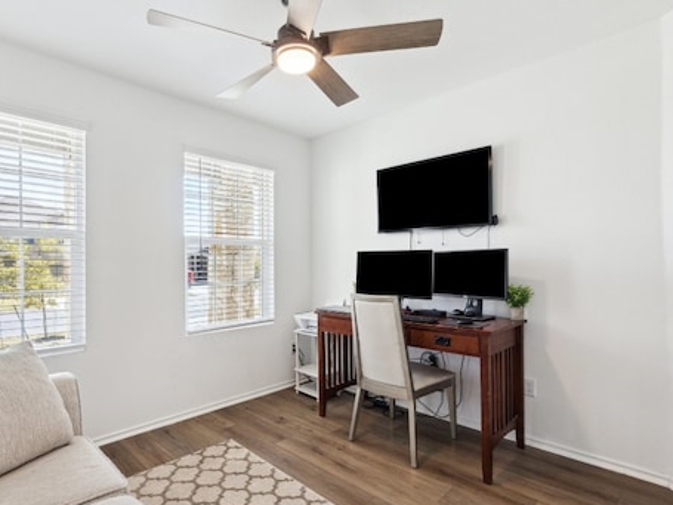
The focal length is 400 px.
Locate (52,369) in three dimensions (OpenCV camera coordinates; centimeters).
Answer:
(-175, 72, 225)

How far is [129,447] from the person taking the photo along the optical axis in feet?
7.95

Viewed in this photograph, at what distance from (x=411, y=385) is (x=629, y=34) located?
7.63 feet

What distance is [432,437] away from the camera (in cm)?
274

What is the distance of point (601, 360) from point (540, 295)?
1.58ft

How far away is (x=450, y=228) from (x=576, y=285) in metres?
0.87

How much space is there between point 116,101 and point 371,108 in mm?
1944

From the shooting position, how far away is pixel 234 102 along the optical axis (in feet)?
10.3

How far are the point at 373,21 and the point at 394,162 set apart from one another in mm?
1327

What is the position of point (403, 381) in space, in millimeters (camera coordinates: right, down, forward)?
(394, 791, 2450)

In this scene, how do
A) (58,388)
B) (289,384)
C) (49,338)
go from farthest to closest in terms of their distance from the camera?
(289,384), (49,338), (58,388)

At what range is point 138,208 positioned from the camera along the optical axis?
270 centimetres

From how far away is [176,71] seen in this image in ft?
8.48

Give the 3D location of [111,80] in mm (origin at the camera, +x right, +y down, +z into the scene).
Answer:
(-1534, -1162, 2603)

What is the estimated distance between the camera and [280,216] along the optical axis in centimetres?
376

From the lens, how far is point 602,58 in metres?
2.52

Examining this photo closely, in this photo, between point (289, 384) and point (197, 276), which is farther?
point (289, 384)

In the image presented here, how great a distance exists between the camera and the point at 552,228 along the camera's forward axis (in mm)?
2663

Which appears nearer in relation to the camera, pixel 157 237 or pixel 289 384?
pixel 157 237

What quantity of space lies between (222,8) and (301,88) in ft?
3.15

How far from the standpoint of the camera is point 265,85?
9.33 feet

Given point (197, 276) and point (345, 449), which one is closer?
point (345, 449)

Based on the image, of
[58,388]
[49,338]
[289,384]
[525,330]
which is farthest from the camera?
[289,384]
